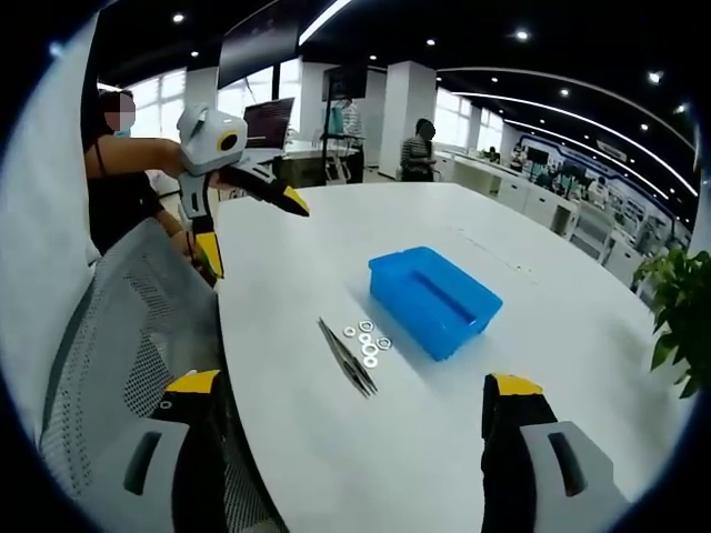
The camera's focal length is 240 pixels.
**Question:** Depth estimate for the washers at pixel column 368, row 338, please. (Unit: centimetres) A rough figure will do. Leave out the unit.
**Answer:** 28

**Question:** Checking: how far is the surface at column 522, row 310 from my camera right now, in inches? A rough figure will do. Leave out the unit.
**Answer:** 13

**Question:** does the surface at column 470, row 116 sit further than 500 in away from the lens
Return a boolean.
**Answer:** false

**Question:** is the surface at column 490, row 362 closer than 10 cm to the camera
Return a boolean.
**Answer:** false

